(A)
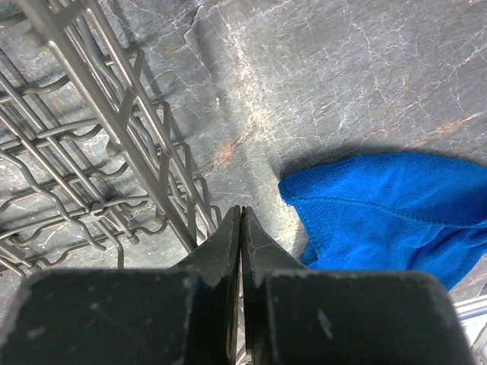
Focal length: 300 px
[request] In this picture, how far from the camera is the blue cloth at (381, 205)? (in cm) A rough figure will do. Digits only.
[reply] 23
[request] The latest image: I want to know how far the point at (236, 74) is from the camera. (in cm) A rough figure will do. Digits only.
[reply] 17
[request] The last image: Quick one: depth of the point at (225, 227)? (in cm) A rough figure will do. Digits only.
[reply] 11
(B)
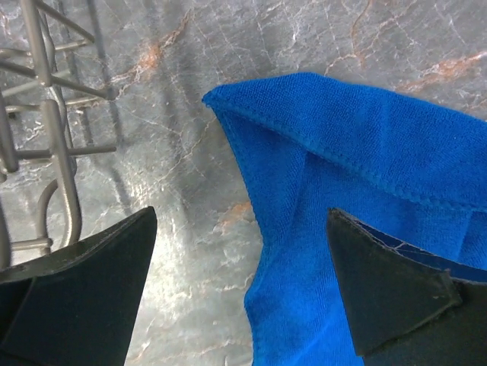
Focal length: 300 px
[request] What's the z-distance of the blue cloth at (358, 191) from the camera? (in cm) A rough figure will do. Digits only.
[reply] 16
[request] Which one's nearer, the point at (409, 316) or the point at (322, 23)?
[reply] point at (409, 316)
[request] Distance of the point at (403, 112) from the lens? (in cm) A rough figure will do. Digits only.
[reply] 15
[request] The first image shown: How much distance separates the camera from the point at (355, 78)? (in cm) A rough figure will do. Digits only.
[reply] 18
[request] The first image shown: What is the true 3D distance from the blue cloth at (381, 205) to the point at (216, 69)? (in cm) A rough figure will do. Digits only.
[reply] 16
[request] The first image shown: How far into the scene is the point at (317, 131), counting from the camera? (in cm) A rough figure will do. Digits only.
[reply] 20
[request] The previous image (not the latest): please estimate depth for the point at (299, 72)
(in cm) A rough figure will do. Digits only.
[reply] 17
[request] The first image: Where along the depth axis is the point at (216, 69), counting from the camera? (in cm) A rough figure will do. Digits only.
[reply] 16
